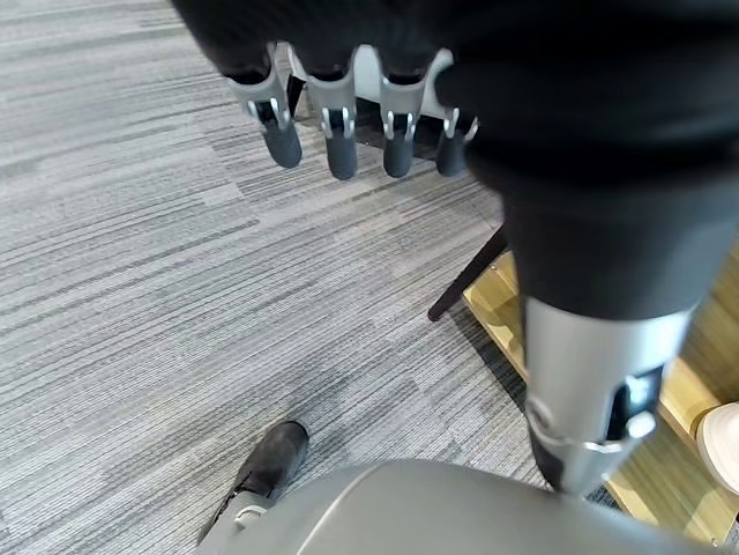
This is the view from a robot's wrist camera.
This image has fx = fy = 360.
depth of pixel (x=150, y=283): 0.604m
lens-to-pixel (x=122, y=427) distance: 0.520m
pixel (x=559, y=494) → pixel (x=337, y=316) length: 0.577m
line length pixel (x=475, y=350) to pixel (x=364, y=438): 0.273m
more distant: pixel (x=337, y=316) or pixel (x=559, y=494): Pixel (x=337, y=316)
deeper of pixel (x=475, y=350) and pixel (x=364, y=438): Pixel (x=475, y=350)
